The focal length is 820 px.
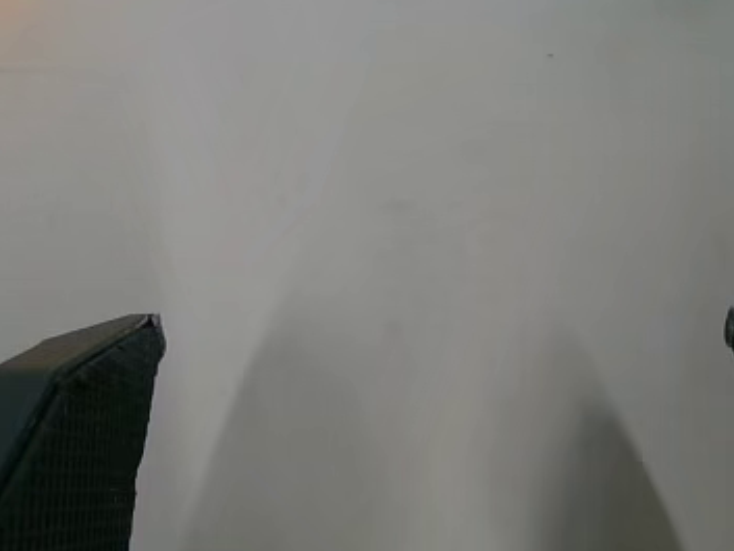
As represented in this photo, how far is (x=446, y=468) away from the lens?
0.117 meters

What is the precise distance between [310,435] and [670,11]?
0.147 metres

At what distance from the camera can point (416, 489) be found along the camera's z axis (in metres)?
0.115

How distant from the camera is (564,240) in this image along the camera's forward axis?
147mm

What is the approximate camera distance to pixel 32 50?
181 mm

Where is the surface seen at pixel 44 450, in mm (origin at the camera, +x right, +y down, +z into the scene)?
(-26, 14, 67)

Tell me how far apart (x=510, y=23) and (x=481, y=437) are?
4.49 inches

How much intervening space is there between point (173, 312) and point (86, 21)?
92 millimetres

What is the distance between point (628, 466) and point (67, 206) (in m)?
0.105

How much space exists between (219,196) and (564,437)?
75 mm

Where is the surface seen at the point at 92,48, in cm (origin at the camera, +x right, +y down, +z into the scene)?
(-6.0, -5.0, 18.2)

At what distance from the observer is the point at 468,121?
168 mm

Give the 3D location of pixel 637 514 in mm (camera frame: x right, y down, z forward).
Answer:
(38, 33, 112)

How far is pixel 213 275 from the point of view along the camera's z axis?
0.139 metres

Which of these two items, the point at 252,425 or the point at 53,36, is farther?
the point at 53,36

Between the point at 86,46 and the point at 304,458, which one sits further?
the point at 86,46

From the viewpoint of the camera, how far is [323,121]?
167mm

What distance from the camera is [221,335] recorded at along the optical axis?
0.428 feet

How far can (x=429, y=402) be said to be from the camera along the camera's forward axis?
0.407 ft

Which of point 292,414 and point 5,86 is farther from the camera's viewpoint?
point 5,86

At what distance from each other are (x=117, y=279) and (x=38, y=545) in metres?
0.077
